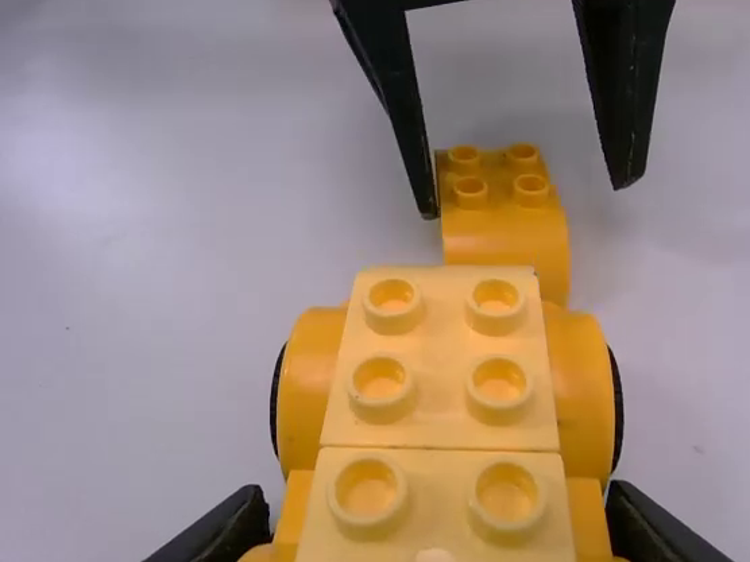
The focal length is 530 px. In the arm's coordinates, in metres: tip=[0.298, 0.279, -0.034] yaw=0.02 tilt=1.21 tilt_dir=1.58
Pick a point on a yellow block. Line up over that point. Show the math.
Yellow block: pixel (502, 213)
Spot straight below the gripper: (437, 513)
Error right in the picture ≈ 0.017 m
Error up in the picture ≈ 0.074 m
Picture right, in the arm's axes = (cos(yaw), sin(yaw)) = (cos(0.02), sin(0.02)) = (1.000, 0.020)
Picture up, in the arm's axes = (-sin(yaw), cos(yaw)) = (-0.020, 1.000)
Move = error right × picture right + error up × picture up = 0.017 × (1.000, 0.020) + 0.074 × (-0.020, 1.000) = (0.016, 0.074) m
Goal = tip + move = (0.298, 0.279) + (0.016, 0.074) = (0.314, 0.353) m
Length of the move = √(0.016² + 0.074²) = 0.076 m
Lined up before moving (within 0.02 m)? 0.076 ≥ 0.02, so no
